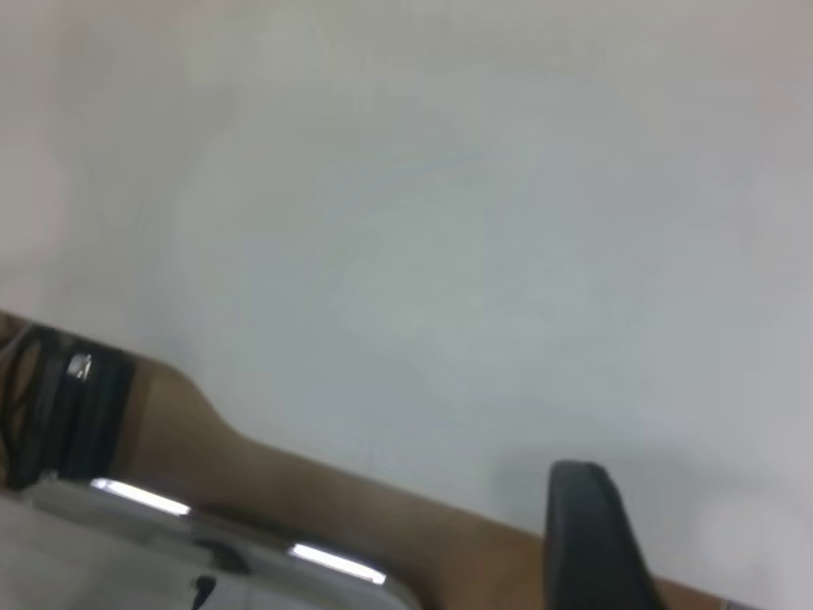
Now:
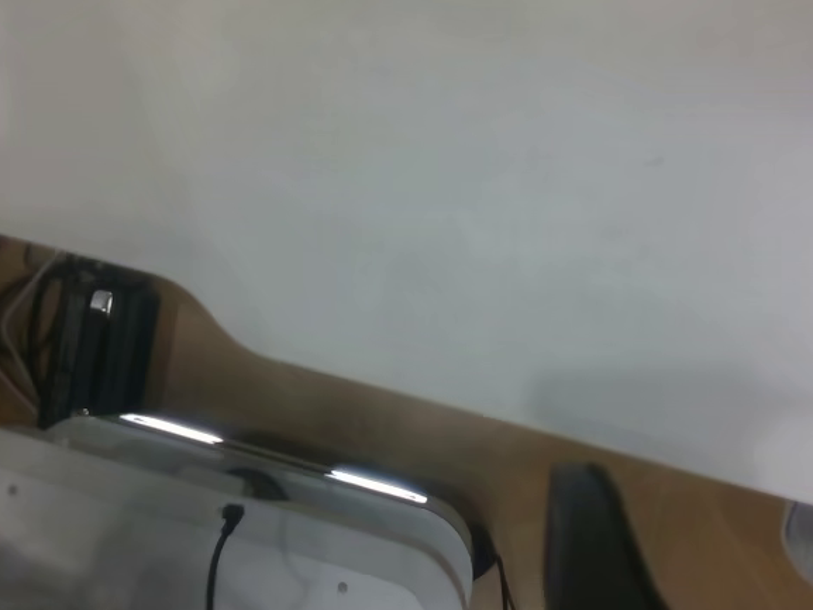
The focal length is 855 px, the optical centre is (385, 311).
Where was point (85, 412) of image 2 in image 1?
[54, 473]
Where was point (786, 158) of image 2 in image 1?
[719, 295]
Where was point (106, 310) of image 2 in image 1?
[82, 375]
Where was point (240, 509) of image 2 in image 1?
[212, 581]
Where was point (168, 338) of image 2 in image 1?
[141, 407]
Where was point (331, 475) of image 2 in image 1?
[294, 552]
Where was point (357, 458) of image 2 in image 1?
[318, 537]
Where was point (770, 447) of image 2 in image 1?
[697, 548]
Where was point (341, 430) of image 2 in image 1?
[305, 507]
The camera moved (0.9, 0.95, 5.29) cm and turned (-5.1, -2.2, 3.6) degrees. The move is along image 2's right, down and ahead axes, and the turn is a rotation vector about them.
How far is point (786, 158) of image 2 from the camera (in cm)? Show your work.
Same point in image 1: (719, 295)
Lens distortion: small
Corrected for the turn = (719, 295) rotated by (5.1, 2.2, -3.6) degrees = (756, 195)
Disparity in y = 195 - 158 = 37 px
Pixels from centre = 195 - 311 = -116 px
Depth = (focal length · move down - pixels from centre · move ahead) / disparity = (855 · 0.95 - (-116) · 5.29) / 37 = (812.25 - (-613.64)) / 37 = 1425.89 / 37 = 38.5 cm
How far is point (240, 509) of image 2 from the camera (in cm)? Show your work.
Same point in image 1: (212, 581)
Lens distortion: small
Corrected for the turn = (212, 581) rotated by (5.1, 2.2, -3.6) degrees = (264, 507)
Disparity in x = 264 - 240 = 24 px
Pixels from centre = 264 - 385 = -121 px
Depth = (focal length · move right - pixels from centre · move ahead) / disparity = (855 · 0.9 - (-121) · 5.29) / 24 = (769.5 - (-640.09)) / 24 = 1409.59 / 24 = 58.7 cm
